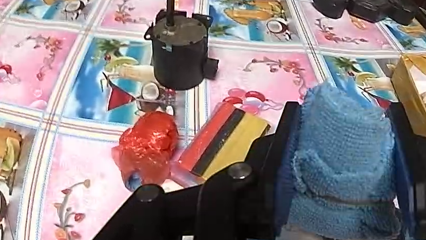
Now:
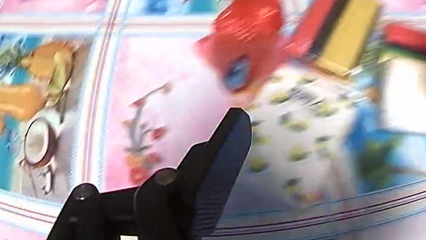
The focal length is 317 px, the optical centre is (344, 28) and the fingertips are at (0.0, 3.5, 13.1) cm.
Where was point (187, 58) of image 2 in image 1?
[104, 161]
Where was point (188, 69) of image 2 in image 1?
[104, 170]
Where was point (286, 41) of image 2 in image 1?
[178, 158]
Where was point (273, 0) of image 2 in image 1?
[167, 123]
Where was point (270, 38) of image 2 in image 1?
[160, 156]
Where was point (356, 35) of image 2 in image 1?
[238, 155]
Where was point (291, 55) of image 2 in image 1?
[182, 169]
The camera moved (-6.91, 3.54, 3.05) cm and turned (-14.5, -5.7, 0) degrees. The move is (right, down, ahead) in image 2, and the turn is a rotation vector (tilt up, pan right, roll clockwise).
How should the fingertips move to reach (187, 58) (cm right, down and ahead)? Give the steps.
In image 1: (104, 161)
Lens distortion: too large to triangulate
Estimated depth ≈ 19.5 cm
Right of the camera ≈ -10.6 cm
Down from the camera ≈ 2.0 cm
From the fingertips = (right, down, depth) − fingertips = (-10.6, 2.0, 19.5) − (0.0, 3.5, 13.1) = (-10.6, -1.5, 6.4) cm
Is that point where the fingertips would close? no
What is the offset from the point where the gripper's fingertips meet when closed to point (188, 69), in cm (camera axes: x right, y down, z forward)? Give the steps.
In image 1: (104, 170)
Lens distortion: too large to triangulate
Estimated depth ≈ 19.0 cm
Right of the camera ≈ -10.3 cm
Down from the camera ≈ 2.7 cm
From the fingertips = (right, down, depth) − fingertips = (-10.3, 2.7, 19.0) − (0.0, 3.5, 13.1) = (-10.3, -0.8, 5.9) cm
Is that point where the fingertips would close? no
